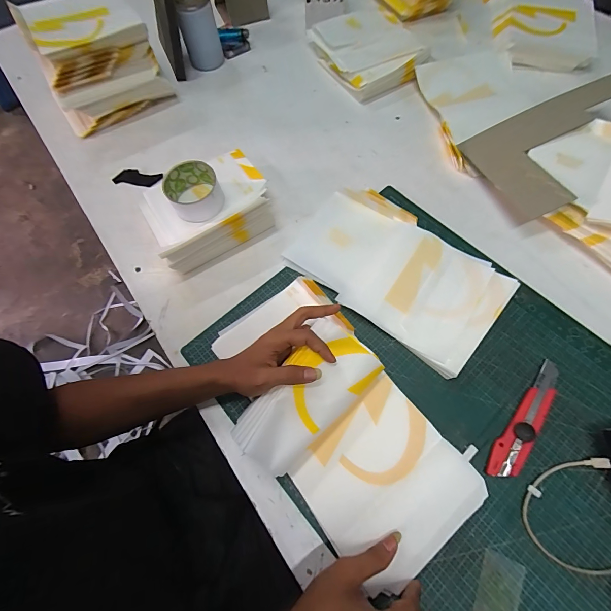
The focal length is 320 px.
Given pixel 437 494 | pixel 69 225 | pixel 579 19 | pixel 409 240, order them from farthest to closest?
pixel 69 225 > pixel 579 19 > pixel 409 240 > pixel 437 494

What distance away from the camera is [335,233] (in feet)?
1.706

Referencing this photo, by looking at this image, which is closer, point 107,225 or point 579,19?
point 107,225

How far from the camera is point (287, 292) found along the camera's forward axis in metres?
0.480

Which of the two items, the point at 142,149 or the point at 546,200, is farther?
the point at 142,149

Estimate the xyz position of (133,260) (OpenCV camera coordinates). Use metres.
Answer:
(-0.288, -0.076, 0.530)

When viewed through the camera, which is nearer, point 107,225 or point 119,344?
point 107,225

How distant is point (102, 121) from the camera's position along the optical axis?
668 millimetres

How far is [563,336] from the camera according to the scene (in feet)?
1.462

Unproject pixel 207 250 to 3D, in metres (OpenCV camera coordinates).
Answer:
(-0.153, -0.085, 0.494)

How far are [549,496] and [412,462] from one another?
16.2cm

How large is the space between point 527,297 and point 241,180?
1.594ft

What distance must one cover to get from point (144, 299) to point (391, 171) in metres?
0.485

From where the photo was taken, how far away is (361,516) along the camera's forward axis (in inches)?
13.98

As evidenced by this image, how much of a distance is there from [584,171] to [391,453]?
20.65 inches

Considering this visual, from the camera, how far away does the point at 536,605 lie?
331 mm

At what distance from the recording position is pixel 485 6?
2.607 ft

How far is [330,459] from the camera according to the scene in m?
0.384

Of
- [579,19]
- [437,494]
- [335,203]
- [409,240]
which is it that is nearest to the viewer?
[437,494]

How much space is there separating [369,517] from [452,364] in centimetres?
20.9

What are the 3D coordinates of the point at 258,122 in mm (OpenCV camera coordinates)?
(-96, -376, 649)

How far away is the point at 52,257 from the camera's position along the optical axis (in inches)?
58.24

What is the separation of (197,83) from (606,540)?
106.3cm
